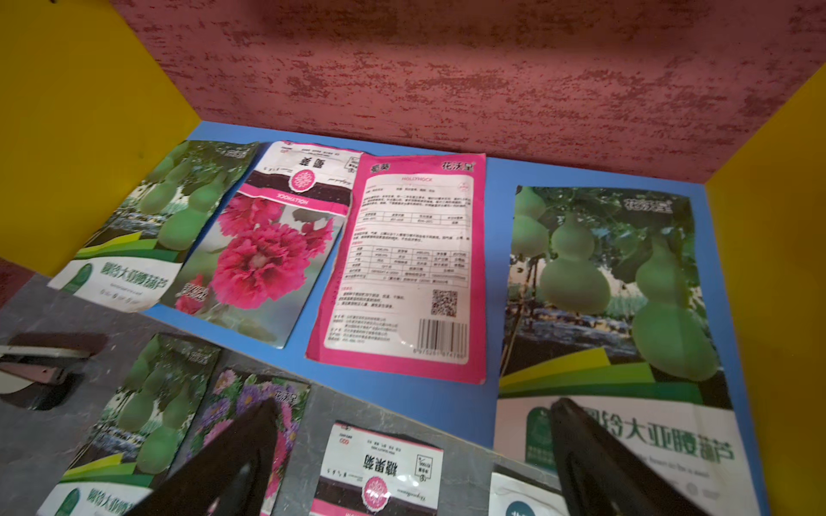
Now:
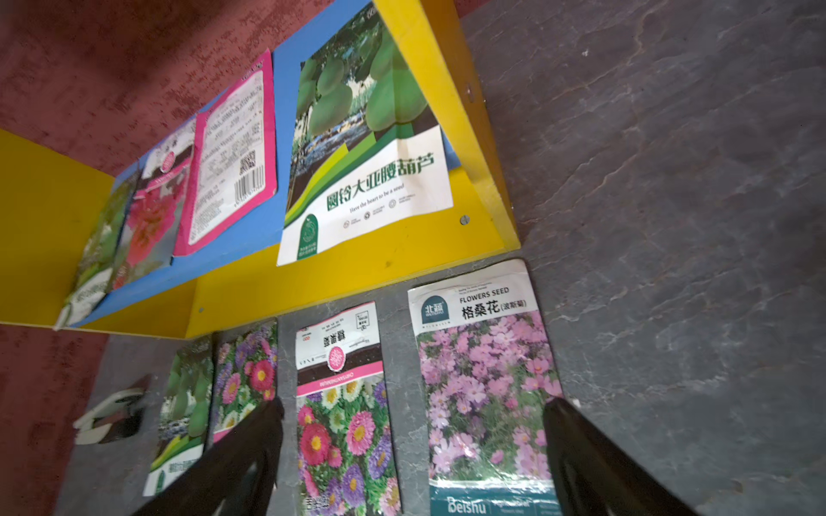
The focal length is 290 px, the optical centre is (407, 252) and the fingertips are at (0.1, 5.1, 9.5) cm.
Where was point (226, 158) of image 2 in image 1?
[406, 262]
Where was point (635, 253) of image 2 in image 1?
out of view
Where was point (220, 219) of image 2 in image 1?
[387, 350]
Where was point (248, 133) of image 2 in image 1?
[446, 256]
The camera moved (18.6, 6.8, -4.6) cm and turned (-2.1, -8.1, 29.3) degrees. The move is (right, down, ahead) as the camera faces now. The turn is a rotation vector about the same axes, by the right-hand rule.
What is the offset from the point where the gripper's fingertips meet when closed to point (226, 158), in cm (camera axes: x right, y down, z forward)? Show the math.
In image 1: (406, 262)
Lens distortion: small
Without the rotation = (406, 262) rotated by (2.1, 8.1, -29.3) degrees = (448, 241)
Disparity in x = 448 - 226 = 222 px
Pixels from centre = 448 - 407 = 41 px
Depth = (focal length * move right - pixels from centre * move ahead) / disparity = (290 * 18.6 - 41 * (-4.6)) / 222 = (5394 - (-188.6)) / 222 = 5582.6 / 222 = 25.1 cm
Right of the camera ≈ -15.7 cm
Down from the camera ≈ -7.6 cm
Offset = (right, down, depth) - fingertips = (-15.7, -7.6, 25.1) - (0.1, 5.1, 9.5) = (-15.8, -12.7, 15.6) cm
Between the fingers? no
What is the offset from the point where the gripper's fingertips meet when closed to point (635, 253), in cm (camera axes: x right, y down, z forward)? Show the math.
In image 1: out of view, so can't triangulate
Depth by eye ≈ 21.4 cm
Right of the camera = (x - centre x) * depth / focal length = (635 - 407) * 21.4 / 290 = 16.8 cm
Down from the camera = (y - centre y) * depth / focal length = (253 - 252) * 21.4 / 290 = 0.1 cm
Offset = (right, down, depth) - fingertips = (16.8, 0.1, 21.4) - (0.1, 5.1, 9.5) = (16.7, -5.0, 11.9) cm
Between the fingers? no
